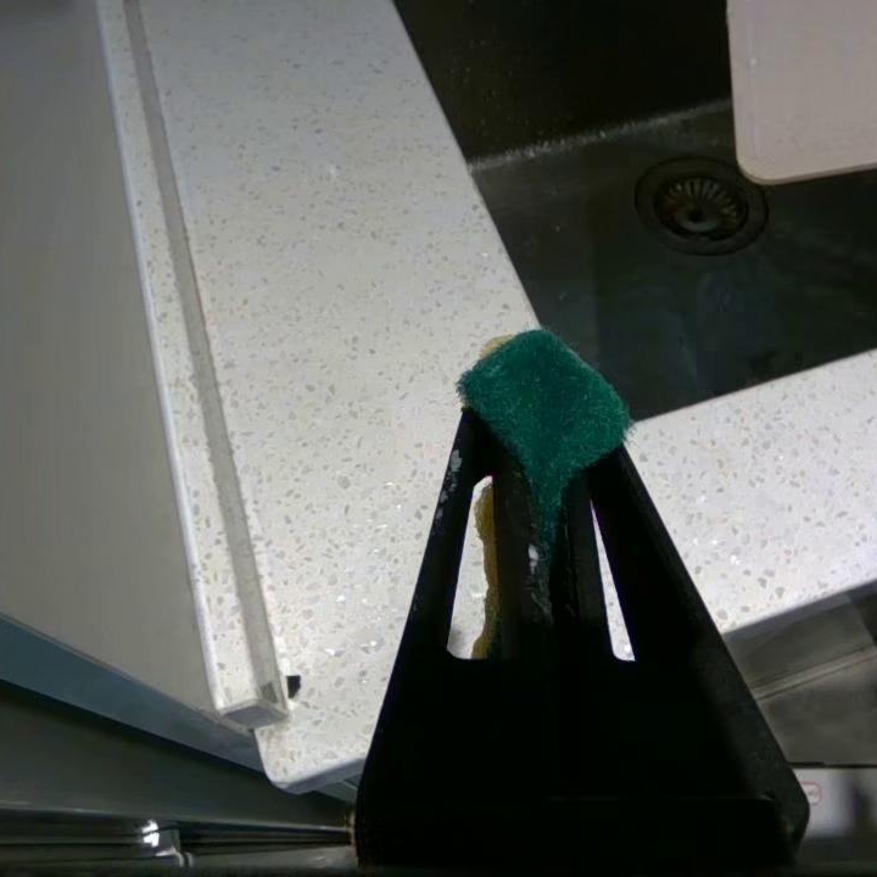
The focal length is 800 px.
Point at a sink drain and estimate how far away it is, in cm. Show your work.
Pixel: (698, 202)
Opposite edges: (636, 205), (765, 205)
Size in the image = 765 − 636 = 129 px
True size ≈ 11.7 cm
Depth = focal length × true size ÷ size in the image = 800 × 11.7 ÷ 129 = 72.6 cm
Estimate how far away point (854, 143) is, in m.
0.312
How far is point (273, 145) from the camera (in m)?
0.449
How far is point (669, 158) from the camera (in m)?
0.740
